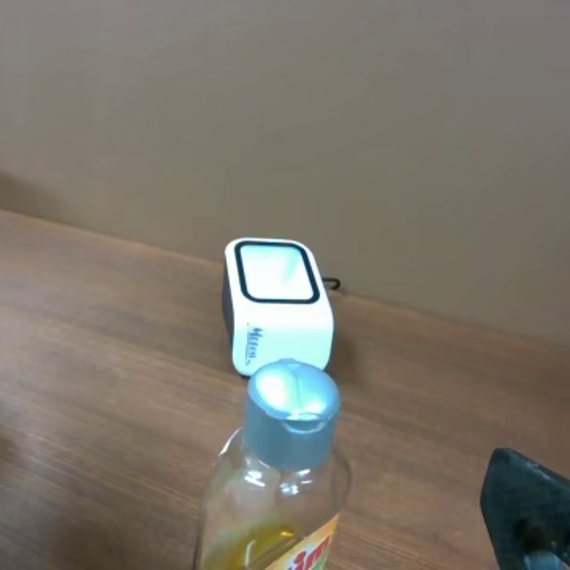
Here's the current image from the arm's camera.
If a point cloud filter discards everything beyond a cutoff distance, which of the white box-shaped barcode scanner or the silver cap near (292, 412) could survive while the other is cut? -> The silver cap.
Consider two claims. First: the white box-shaped barcode scanner is farther from the lens than the silver cap near (292, 412). Second: the silver cap near (292, 412) is farther from the lens than the white box-shaped barcode scanner. Which one is correct, the second claim or the first claim? -> The first claim.
If the gripper ignored the item closer to the image's bottom edge, which of the silver cap near (292, 412) or the white box-shaped barcode scanner would it pick? -> The white box-shaped barcode scanner.
